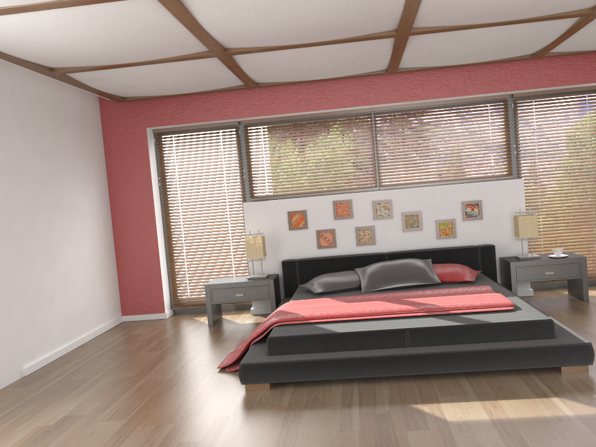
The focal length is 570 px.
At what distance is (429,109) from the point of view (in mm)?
6084

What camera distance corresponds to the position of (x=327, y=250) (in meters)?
6.01

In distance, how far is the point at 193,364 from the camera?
4.41 m

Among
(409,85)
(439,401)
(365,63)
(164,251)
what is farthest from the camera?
(164,251)

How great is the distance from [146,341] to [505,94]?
440cm

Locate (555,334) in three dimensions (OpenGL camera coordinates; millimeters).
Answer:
(1626, -704, -3582)

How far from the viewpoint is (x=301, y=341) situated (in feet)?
12.3

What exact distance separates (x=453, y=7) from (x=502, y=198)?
2644mm

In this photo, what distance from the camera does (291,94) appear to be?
19.9 feet

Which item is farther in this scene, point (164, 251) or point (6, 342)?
point (164, 251)

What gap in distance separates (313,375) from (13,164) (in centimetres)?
294

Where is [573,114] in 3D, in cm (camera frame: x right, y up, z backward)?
(288, 114, -595)

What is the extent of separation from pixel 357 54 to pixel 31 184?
2.94 meters

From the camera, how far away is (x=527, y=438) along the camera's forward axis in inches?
104

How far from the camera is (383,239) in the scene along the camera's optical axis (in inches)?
234

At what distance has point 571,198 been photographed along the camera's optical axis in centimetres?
600

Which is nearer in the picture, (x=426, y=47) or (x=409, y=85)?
(x=426, y=47)

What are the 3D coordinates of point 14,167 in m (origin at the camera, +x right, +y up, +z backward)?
(-2.27, 0.45, -4.61)

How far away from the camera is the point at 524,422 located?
2827mm

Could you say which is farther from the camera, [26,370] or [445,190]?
[445,190]

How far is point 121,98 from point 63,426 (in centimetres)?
356

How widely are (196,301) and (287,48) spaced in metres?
3.21

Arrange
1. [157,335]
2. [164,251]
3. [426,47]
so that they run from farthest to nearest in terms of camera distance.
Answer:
[164,251] > [157,335] > [426,47]
